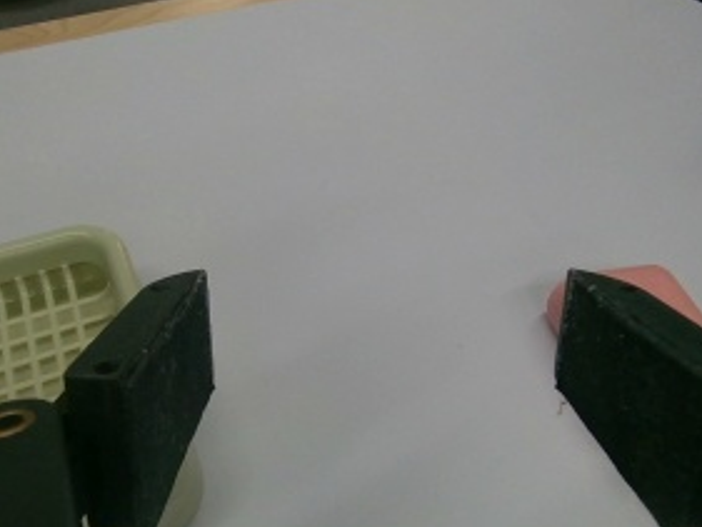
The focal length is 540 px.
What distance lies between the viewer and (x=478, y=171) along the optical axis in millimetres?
310

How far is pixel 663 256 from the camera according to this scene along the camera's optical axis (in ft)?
0.928

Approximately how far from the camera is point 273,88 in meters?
0.341

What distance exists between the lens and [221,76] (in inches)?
13.57

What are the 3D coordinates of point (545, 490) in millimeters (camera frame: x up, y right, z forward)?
(-83, 71, 199)

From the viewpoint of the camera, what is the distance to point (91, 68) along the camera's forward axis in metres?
0.336

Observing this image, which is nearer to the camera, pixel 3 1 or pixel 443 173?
pixel 443 173

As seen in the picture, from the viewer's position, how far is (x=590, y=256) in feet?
0.911

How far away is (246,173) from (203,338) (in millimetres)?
209

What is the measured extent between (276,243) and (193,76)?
150mm

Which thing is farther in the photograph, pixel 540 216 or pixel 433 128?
pixel 433 128

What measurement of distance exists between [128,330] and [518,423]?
6.96 inches

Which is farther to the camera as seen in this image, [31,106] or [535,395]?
[31,106]

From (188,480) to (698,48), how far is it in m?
0.474

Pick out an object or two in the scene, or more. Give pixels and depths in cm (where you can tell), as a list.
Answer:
- dish [6,338]: 19.5 cm
- soap bar [663,285]

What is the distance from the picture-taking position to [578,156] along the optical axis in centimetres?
32.9

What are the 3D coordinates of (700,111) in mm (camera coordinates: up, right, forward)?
(102, 234, 374)

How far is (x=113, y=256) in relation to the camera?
0.206 m
